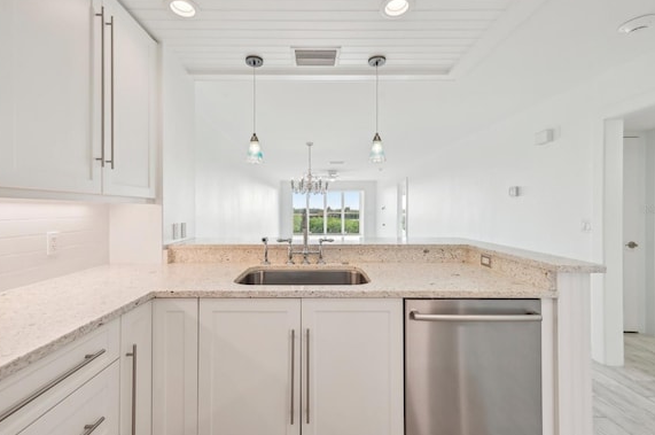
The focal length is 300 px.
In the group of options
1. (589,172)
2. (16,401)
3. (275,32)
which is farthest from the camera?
(589,172)

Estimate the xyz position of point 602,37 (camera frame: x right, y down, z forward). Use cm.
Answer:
(176, -116, 199)

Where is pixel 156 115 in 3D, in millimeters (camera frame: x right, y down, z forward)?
(-1094, -653, 1848)

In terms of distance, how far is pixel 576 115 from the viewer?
286 centimetres

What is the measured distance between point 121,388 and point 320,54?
2104mm

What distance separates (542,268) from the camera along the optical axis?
1.41m

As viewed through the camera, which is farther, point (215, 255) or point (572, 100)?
point (572, 100)

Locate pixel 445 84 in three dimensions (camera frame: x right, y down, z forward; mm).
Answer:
(1008, -1148, 2609)

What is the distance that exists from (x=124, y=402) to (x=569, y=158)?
3.77 m

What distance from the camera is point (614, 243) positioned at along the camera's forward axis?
265cm

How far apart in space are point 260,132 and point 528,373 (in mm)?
3694

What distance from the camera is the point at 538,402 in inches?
54.1

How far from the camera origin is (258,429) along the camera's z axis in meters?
1.33

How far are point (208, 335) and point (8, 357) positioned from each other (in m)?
0.68

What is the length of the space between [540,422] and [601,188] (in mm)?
2182

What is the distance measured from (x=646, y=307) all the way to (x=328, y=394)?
12.9 ft

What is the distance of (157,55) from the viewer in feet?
6.05

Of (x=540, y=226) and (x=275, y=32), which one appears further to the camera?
(x=540, y=226)

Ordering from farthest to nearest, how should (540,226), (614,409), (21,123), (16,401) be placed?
(540,226)
(614,409)
(21,123)
(16,401)

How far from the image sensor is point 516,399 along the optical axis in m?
1.38

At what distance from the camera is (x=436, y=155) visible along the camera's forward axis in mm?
5910

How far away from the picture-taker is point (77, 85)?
3.95 ft

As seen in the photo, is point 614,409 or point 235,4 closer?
point 235,4
